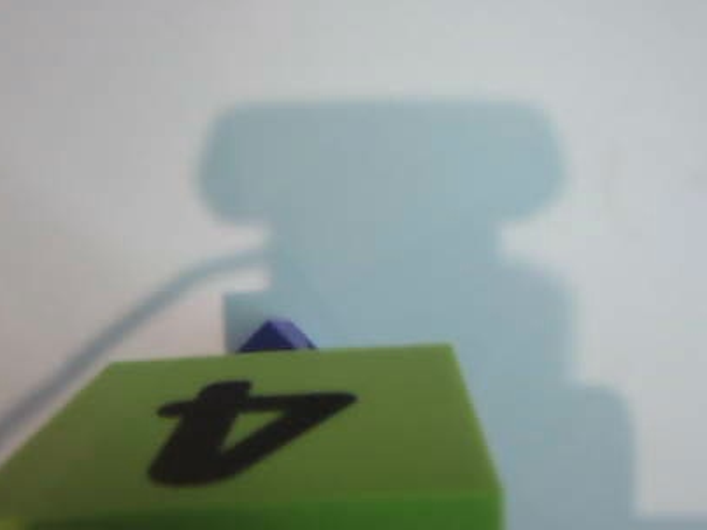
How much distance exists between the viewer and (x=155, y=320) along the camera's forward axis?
192mm

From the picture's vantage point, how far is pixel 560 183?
19.4 cm

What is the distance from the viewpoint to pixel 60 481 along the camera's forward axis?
0.080 m

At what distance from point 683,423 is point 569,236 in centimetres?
5.2

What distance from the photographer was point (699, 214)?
0.633ft

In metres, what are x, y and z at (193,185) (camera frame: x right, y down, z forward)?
(-0.039, -0.019, 0.194)

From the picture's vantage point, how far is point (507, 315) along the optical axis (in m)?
0.191

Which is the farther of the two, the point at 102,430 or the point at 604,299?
the point at 604,299

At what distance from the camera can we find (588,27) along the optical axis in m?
0.196

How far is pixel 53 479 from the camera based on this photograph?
0.081 meters

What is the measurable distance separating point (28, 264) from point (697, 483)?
168 millimetres

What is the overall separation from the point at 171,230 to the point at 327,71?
2.13 inches

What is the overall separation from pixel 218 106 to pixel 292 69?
2.0cm

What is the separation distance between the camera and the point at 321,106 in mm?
195

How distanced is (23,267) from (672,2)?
0.169 m

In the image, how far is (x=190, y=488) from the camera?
7.7cm

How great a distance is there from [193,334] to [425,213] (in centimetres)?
6.3

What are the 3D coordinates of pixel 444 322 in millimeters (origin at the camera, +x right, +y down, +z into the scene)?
(22, 14, 191)

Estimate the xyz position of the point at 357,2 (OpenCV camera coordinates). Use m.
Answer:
(0.001, -0.063, 0.197)
